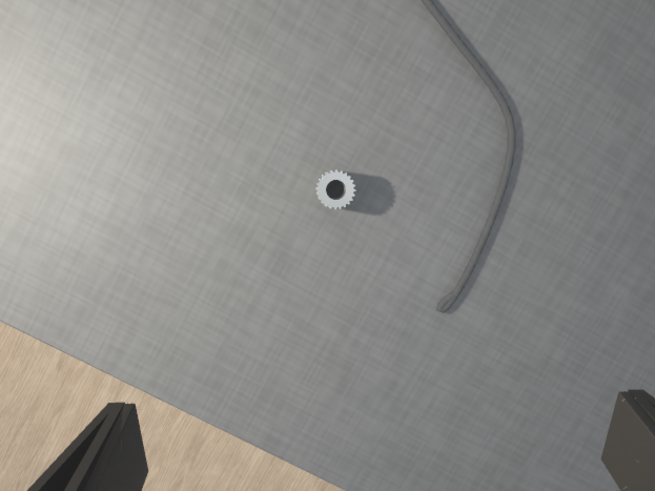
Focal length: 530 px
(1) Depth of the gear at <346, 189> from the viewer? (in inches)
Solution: 13.7 inches
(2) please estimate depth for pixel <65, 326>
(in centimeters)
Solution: 37.7 centimeters
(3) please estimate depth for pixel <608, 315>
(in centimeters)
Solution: 39.1 centimeters
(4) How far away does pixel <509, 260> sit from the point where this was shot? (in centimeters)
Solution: 38.2 centimeters
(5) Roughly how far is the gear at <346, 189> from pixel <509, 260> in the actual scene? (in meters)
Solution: 0.132 meters
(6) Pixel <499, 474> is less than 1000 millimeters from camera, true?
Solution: yes
